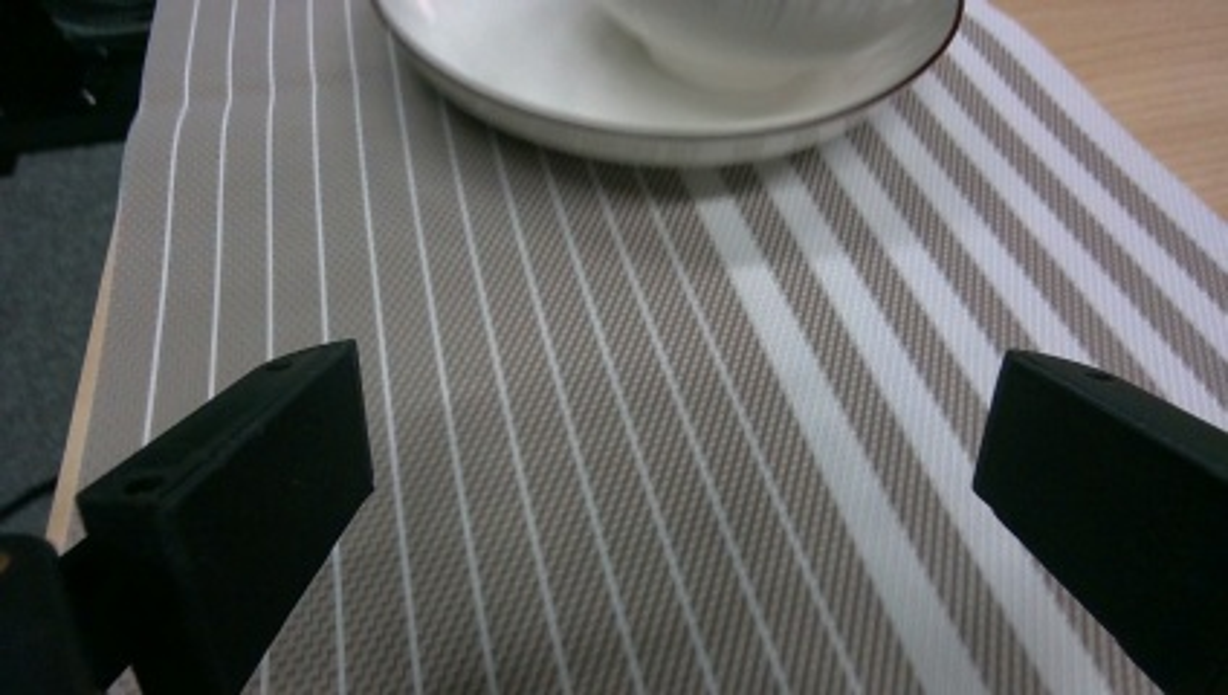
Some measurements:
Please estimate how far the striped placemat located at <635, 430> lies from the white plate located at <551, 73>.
The actual distance between the striped placemat located at <635, 430> and the white plate located at <551, 73> is close to 0.12 m.
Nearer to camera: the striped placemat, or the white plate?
Out of the striped placemat and the white plate, closest to the camera is the striped placemat.
